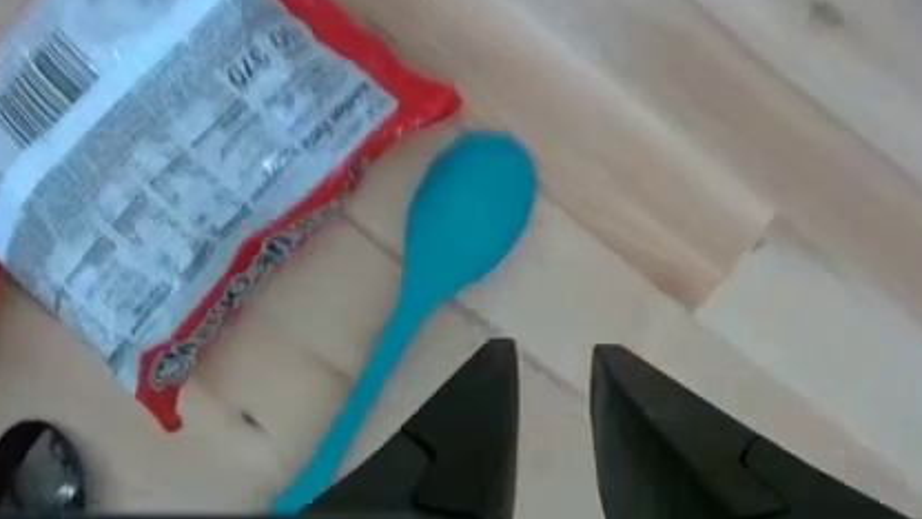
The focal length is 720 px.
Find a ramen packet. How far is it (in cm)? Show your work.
Position in the image: (171, 118)
Edge pixels: (25, 10), (295, 248)
Size in pixels = sqrt((295 - 25)^2 + (248 - 10)^2) = 360 px
True size: about 9.8 cm
Distance from the camera = focal length * true size / size in pixels = 720 * 9.8 / 360 = 19.6 cm
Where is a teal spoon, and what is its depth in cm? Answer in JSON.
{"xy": [424, 273], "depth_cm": 23.7}
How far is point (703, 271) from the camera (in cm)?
23.9
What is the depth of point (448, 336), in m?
0.242
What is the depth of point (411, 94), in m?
0.214
